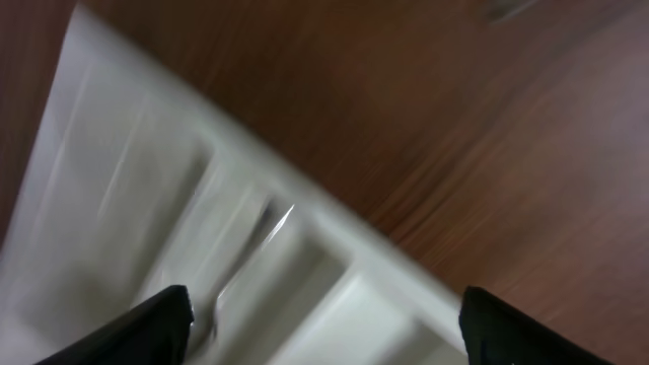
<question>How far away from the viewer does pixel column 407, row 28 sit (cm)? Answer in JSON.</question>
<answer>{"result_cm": 19.5}</answer>
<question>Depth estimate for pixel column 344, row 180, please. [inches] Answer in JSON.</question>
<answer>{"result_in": 8.9}</answer>
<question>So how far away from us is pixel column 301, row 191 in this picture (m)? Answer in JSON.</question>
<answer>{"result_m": 0.237}</answer>
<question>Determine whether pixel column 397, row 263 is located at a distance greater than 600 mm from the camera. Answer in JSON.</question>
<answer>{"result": false}</answer>
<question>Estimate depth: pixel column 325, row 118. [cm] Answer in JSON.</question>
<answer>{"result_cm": 22.0}</answer>
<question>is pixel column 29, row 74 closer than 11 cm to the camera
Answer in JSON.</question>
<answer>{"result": false}</answer>
